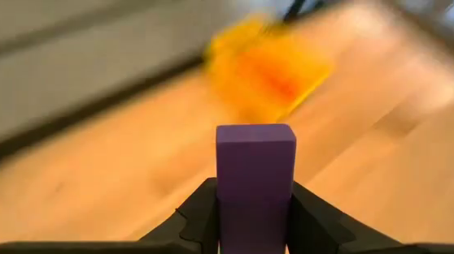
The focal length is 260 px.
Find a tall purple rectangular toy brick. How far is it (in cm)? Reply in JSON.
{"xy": [255, 146], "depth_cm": 8.2}
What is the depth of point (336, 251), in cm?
6.2
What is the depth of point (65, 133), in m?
0.348
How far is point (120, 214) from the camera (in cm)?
31.2
